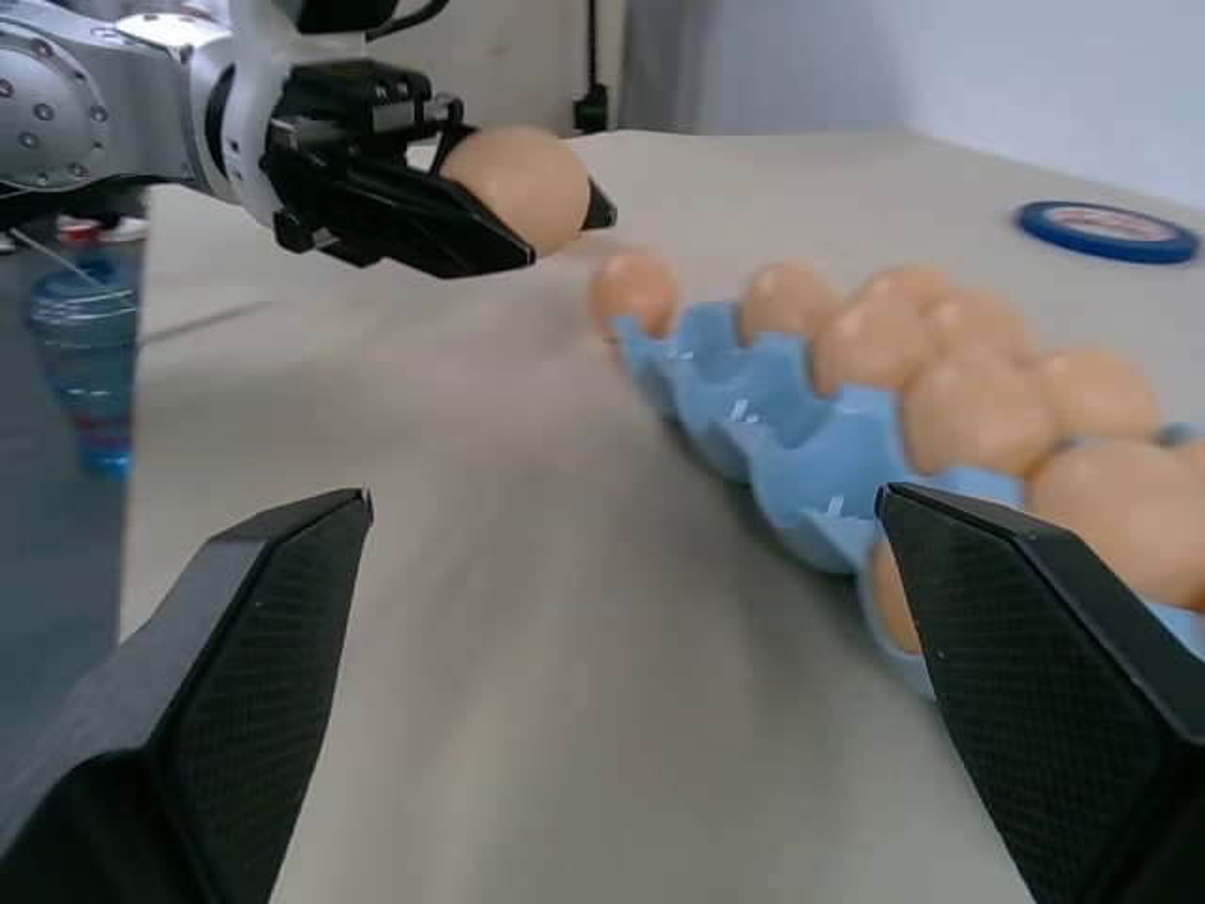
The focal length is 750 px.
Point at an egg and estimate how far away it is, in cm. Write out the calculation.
Pixel: (520, 170)
Edge pixels: (473, 133), (582, 223)
Span in pixels = √((582 − 473)² + (223 − 133)²) = 141 px
True span ≈ 4.7 cm
Distance from the camera = focal length × true span ÷ span in pixels = 750 × 4.7 ÷ 141 = 25.0 cm
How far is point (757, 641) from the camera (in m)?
0.199
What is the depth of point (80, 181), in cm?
27.6
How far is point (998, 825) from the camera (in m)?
0.075
